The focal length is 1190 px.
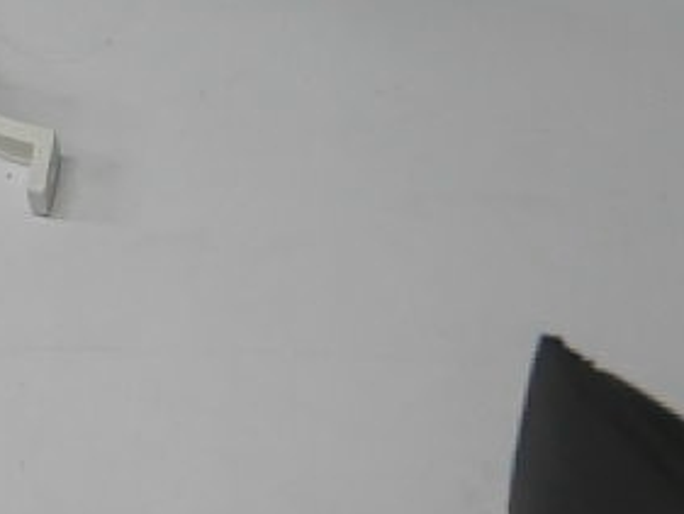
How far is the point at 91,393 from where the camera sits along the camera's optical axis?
0.342 metres

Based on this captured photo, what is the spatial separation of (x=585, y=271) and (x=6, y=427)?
0.581 feet

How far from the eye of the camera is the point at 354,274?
1.192ft

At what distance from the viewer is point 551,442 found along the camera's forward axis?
0.390ft

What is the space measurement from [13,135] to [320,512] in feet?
0.459

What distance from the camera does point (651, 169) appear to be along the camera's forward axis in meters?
0.386

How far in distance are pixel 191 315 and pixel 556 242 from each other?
0.113 m

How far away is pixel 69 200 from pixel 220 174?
4.7 centimetres

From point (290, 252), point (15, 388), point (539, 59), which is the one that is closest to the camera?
point (15, 388)

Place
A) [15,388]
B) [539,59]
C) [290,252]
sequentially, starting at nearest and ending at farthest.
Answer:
[15,388], [290,252], [539,59]

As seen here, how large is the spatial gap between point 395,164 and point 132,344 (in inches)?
3.91

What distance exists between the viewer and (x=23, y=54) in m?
0.373

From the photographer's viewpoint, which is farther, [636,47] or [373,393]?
[636,47]

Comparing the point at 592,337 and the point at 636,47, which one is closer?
the point at 592,337

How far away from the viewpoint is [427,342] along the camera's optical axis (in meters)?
0.359

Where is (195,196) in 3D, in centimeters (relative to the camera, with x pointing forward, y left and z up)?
(36.5, 4.5, 1.9)

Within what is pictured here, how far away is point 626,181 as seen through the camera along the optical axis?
38.4 cm

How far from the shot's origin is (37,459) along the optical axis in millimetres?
334

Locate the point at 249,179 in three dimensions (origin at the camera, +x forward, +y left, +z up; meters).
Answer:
(0.369, 0.028, 0.024)

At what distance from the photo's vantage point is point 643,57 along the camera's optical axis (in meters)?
0.399

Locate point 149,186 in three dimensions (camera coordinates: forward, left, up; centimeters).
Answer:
(36.4, 5.9, 2.2)

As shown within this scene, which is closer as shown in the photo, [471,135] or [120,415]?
[120,415]

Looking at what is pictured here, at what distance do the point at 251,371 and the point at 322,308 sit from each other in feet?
0.094
